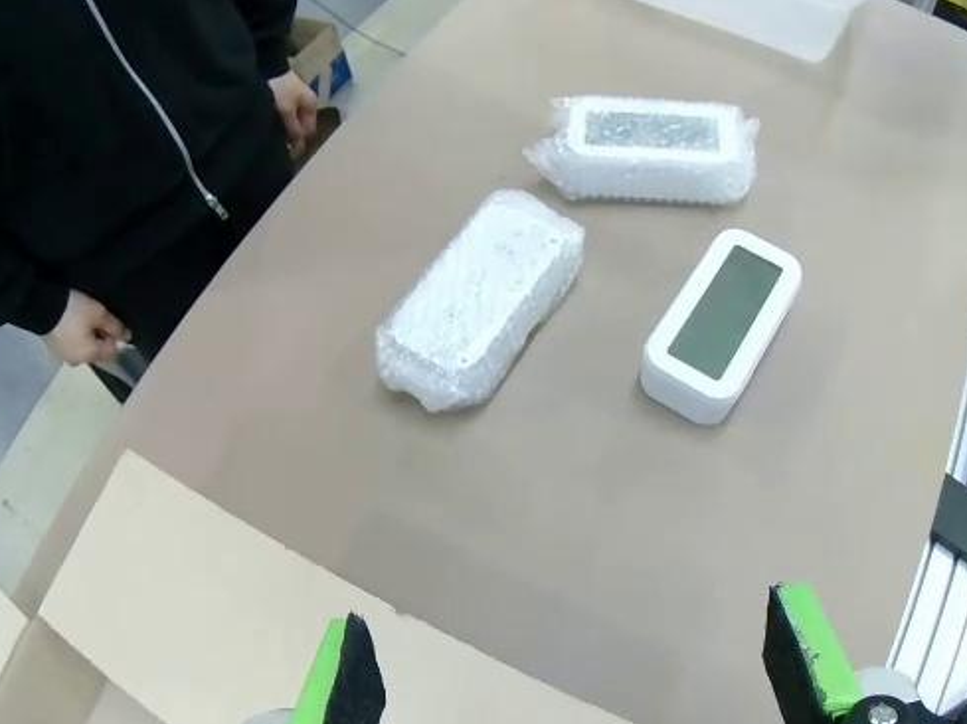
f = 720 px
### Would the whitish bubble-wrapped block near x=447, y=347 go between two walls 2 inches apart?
No

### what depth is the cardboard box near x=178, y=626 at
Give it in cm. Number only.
34

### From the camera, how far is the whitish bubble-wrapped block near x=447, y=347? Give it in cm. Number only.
47

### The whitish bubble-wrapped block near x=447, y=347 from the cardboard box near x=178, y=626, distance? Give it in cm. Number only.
24

